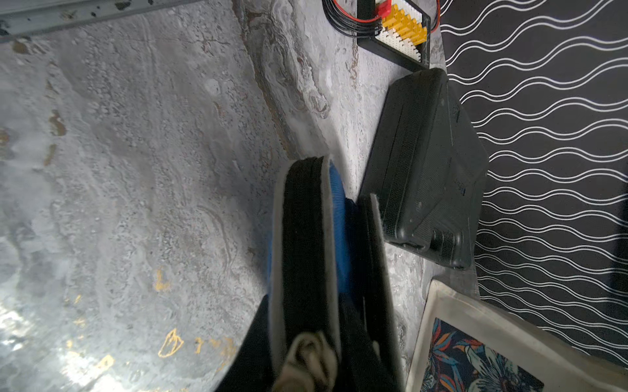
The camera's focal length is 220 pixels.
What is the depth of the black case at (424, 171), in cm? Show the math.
Physical size ≈ 19.5 cm
Edges: (412, 252), (441, 69)
Apparent size = √((441 − 412)² + (252 − 69)²) = 185 px
Distance from the camera = focal length × physical size ÷ apparent size = 220 × 19.5 ÷ 185 = 23.2 cm
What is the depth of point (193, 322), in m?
0.157
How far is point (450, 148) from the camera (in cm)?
26.1
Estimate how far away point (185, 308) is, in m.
0.153
